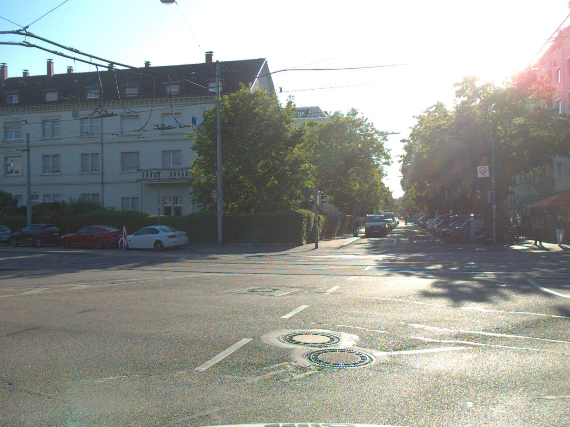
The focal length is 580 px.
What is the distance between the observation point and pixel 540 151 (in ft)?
104

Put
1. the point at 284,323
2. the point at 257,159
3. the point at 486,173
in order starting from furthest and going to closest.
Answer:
the point at 257,159
the point at 486,173
the point at 284,323

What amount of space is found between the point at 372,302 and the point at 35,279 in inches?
373

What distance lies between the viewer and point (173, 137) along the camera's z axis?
185 feet

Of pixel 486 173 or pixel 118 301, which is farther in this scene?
pixel 486 173

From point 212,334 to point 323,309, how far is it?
239 cm

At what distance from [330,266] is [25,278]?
9.05m

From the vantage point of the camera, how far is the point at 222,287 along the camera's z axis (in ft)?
41.3

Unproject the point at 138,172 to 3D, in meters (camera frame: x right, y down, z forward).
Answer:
(-14.12, -3.74, 55.36)

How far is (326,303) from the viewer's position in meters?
10.2

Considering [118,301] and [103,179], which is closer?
[118,301]

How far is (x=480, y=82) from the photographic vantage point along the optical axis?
1452 inches

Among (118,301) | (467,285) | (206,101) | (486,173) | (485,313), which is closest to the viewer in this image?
(485,313)

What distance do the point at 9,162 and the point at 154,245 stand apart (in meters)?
35.3

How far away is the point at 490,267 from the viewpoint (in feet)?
56.7

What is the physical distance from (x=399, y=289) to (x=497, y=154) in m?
24.0

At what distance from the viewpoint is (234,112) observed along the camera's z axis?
38.2 m

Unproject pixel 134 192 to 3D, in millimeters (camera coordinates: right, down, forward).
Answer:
(-14993, -2010, 57304)

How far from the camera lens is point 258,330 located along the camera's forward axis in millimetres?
7444

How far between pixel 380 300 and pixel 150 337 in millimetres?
4726

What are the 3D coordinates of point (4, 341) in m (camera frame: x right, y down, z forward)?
(-3.39, 1.47, 6.91)

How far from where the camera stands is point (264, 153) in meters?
38.9

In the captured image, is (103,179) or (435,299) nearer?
(435,299)
